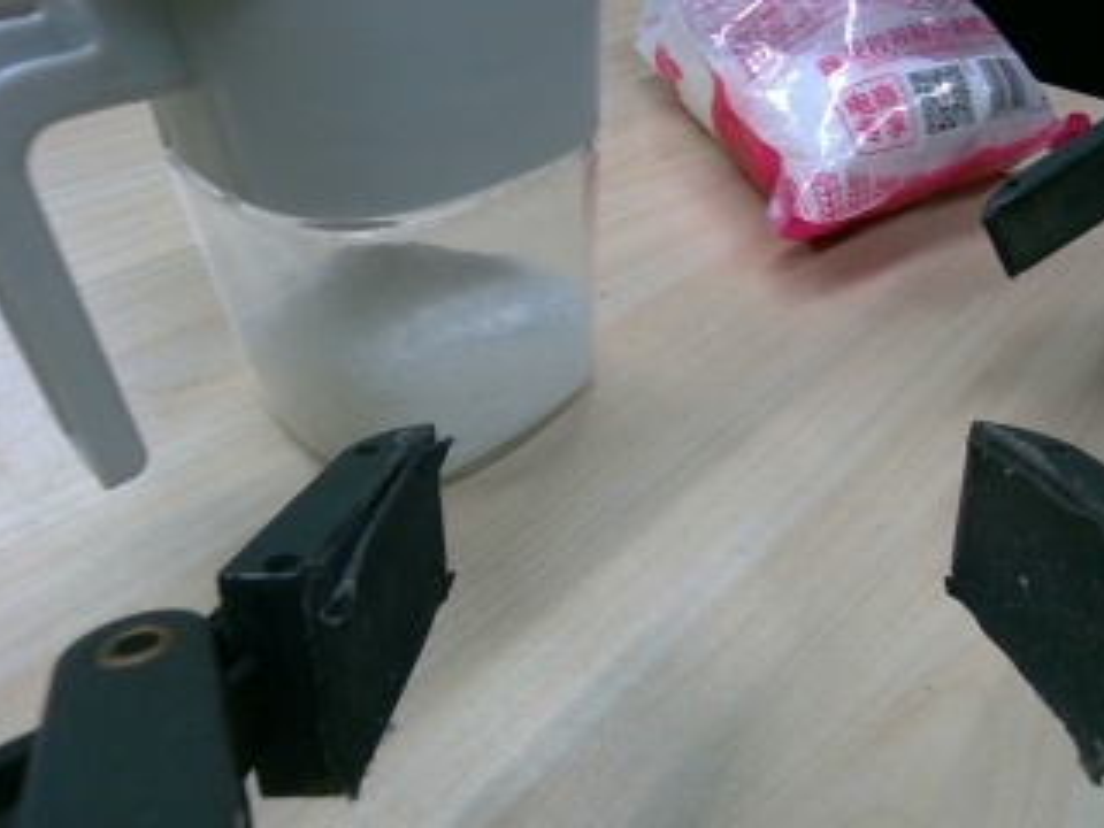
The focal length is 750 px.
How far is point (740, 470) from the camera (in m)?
0.176
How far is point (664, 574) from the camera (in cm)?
15.3
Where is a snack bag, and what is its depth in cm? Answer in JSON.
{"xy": [867, 98], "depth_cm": 24.2}
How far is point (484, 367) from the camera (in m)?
0.153
